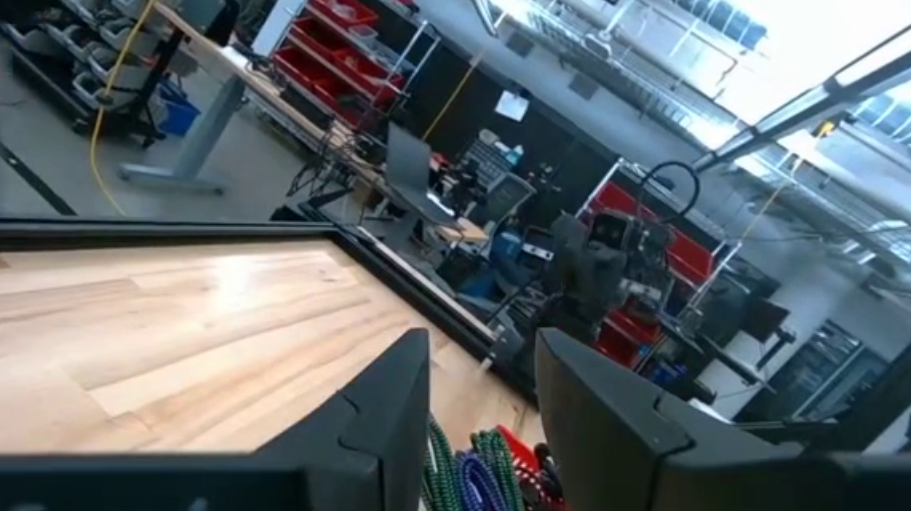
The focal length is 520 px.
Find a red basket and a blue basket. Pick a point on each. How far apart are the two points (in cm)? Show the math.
Red basket: at (341, 21), depth ≈ 449.9 cm
Blue basket: at (184, 114), depth ≈ 334.7 cm
Difference across the image ≈ 139.9 cm
Depth difference = 449.9 - 334.7 = 115.2 cm
Straight-line distance = √(difference across the image² + depth difference²) = √(139.9² + 115.2²) = 181.2 cm
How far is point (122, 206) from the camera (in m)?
2.295
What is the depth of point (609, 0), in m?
4.237
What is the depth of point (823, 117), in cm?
370.6
